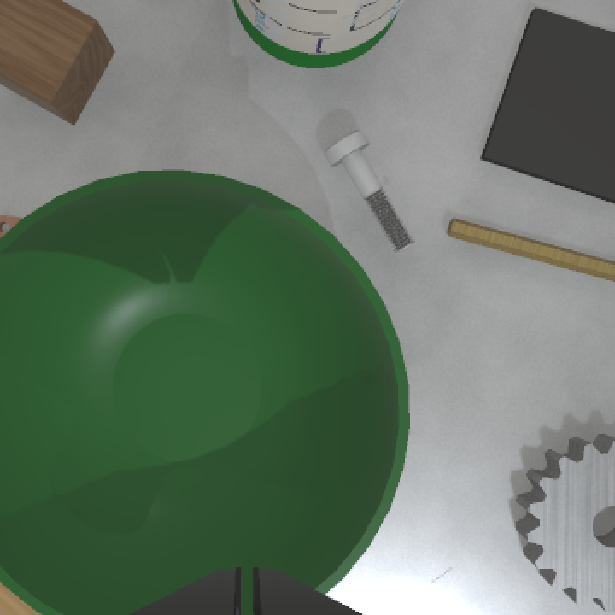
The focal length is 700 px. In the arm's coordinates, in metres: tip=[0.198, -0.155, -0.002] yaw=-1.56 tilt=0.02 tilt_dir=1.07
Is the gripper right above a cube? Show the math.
Cube: at (45, 53)
Going straight down, the gripper lands at: (252, 476)
Error right in the picture ≈ -0.065 m
Error up in the picture ≈ 0.140 m
Picture right, in the arm's axes = (cos(yaw), sin(yaw)) = (cos(-1.56), sin(-1.56)) = (0.011, -1.000)
Picture up, in the arm's axes = (-sin(yaw), cos(yaw)) = (1.000, 0.011)
Move = error right × picture right + error up × picture up = -0.065 × (0.011, -1.000) + 0.140 × (1.000, 0.011) = (0.139, 0.067) m
Goal = tip + move = (0.198, -0.155) + (0.139, 0.067) = (0.337, -0.088) m
Distance to move = √(0.139² + 0.067²) = 0.154 m
Lined up (within 0.02 m)? 0.154 ≥ 0.02, so no
